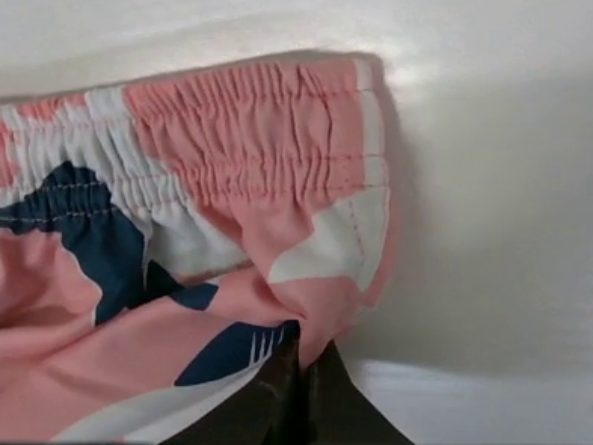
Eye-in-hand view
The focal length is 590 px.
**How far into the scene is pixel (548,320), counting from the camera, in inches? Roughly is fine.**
5 in

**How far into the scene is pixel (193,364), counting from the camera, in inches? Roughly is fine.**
6 in

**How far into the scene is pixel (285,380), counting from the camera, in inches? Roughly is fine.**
4 in

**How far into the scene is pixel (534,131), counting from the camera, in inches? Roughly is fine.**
5 in

